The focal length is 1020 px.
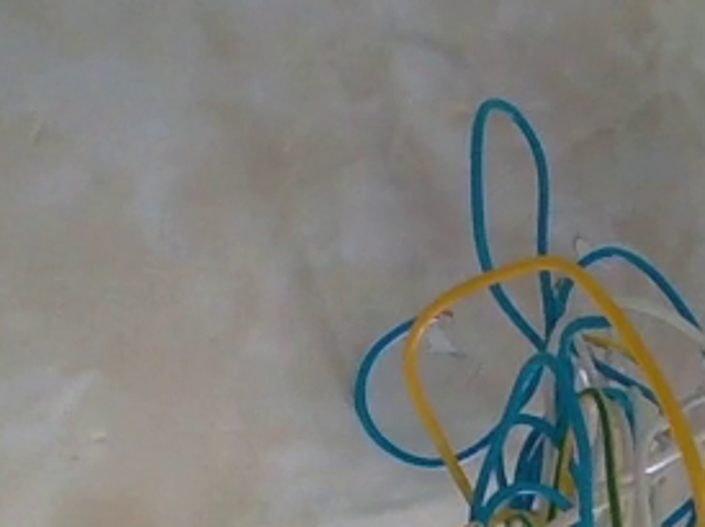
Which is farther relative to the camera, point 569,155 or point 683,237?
point 683,237

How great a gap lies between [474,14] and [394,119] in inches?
1.19

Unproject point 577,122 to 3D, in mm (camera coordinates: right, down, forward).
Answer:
(51, -32, 226)

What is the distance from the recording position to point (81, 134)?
5.75 inches

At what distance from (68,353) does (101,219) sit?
0.019 meters

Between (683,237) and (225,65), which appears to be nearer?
(225,65)

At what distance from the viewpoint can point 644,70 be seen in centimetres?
24.3

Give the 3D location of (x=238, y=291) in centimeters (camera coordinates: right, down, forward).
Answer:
(-1.8, 0.4, 16.7)

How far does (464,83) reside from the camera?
0.199 m

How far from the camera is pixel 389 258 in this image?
189mm

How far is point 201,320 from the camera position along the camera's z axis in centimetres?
16.3

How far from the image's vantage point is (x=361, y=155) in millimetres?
182

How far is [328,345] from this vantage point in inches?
7.13

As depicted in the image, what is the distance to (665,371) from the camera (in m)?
0.265

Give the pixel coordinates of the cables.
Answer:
(562, 510)

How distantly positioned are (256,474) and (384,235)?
0.048 metres

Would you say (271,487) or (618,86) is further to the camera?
(618,86)
